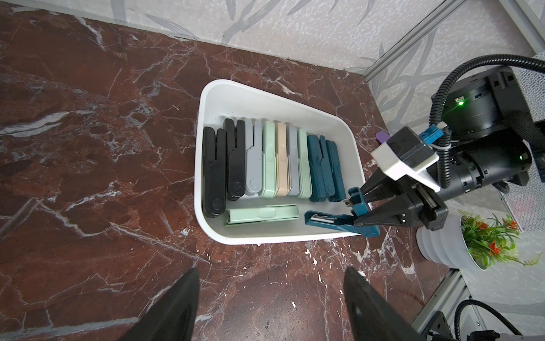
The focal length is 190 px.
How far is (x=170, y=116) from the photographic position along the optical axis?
1.089 ft

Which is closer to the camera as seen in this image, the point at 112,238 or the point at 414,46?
the point at 112,238

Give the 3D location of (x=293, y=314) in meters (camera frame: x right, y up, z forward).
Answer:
(0.039, -0.232, 0.326)

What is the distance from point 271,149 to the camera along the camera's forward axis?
1.220 feet

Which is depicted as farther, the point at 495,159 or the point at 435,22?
the point at 435,22

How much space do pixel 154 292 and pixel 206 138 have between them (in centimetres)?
21.5

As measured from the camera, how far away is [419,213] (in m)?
0.247

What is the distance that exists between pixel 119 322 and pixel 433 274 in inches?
29.32

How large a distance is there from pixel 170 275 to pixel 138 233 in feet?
0.226

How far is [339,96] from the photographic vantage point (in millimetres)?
624

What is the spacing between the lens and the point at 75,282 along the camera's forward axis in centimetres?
21.5

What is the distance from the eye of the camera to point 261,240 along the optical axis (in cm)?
26.2

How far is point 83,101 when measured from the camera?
0.907 ft

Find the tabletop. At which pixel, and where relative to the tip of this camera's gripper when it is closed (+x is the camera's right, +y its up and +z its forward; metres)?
(88,147), offset (-0.251, 0.079, 0.167)

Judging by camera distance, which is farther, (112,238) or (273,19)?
(273,19)

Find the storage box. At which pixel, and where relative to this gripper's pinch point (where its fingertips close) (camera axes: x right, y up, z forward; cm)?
(250, 100), offset (-4.0, 17.3, 26.8)

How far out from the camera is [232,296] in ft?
0.949

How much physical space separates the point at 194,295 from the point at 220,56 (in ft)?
1.497

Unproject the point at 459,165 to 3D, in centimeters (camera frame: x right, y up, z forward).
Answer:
(23.2, 0.5, 23.4)
